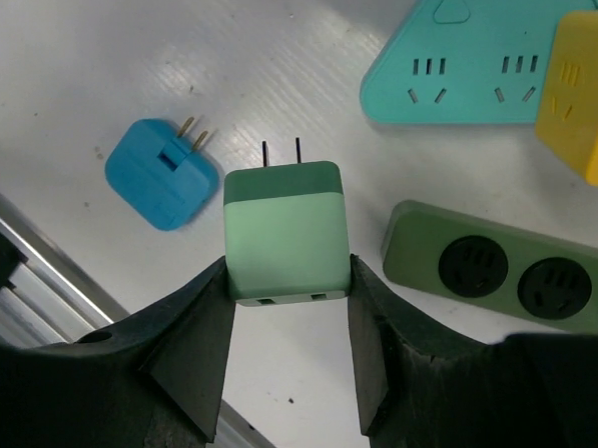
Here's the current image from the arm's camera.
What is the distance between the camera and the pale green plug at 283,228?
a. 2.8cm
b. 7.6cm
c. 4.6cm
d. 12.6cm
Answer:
d
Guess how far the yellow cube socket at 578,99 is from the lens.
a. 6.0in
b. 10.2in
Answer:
a
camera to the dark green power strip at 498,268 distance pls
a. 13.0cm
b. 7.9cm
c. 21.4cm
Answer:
c
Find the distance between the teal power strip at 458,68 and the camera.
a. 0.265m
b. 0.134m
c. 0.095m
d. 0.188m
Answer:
d
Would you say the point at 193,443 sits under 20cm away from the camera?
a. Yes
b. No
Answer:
a
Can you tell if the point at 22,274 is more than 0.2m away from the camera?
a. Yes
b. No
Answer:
a
